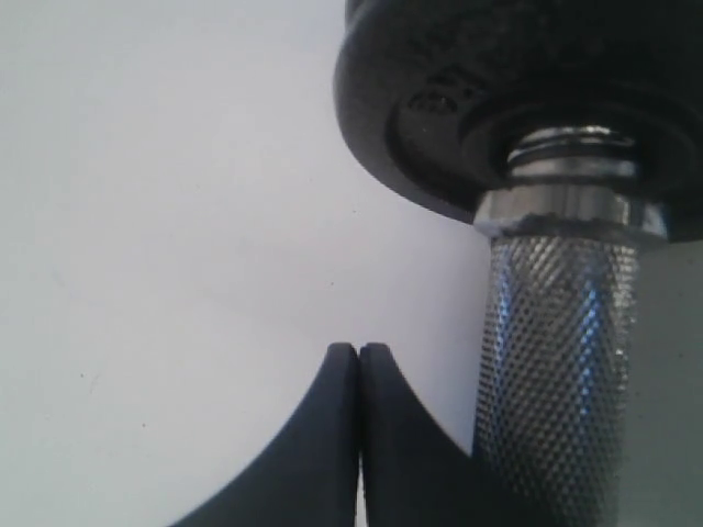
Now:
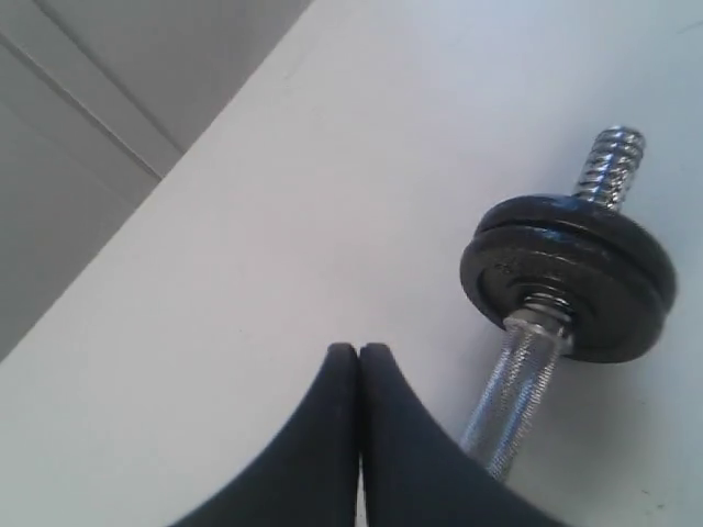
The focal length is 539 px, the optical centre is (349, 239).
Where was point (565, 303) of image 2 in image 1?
[608, 133]
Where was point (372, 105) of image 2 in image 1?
out of view
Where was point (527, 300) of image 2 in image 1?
[516, 159]
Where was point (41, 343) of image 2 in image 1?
out of view
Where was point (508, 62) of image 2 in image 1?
out of view
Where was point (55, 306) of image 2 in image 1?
out of view
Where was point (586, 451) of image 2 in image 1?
out of view
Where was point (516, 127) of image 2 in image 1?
out of view
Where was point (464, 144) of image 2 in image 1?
out of view
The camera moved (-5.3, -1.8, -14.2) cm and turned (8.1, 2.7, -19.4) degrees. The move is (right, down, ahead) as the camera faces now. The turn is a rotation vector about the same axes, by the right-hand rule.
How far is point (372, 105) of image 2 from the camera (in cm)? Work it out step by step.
Same point in image 1: out of view, so can't triangulate
Estimated depth ~ 38.5 cm
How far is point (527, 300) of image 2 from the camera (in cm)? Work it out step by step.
Same point in image 1: (516, 159)
Lens distortion: small
Corrected for the turn = (516, 159) rotated by (-8.1, -2.7, 19.4) degrees = (492, 289)
Parallax in x = 492 - 527 = -35 px
Pixels from centre = 492 - 349 = 143 px
Depth = (focal length * move right - pixels from centre * move ahead) / parallax = (539 * (-5.3) - 143 * (-14.2)) / (-35) = (-2856.7 - (-2030.6)) / (-35) = -826.1 / (-35) = 23.6 cm
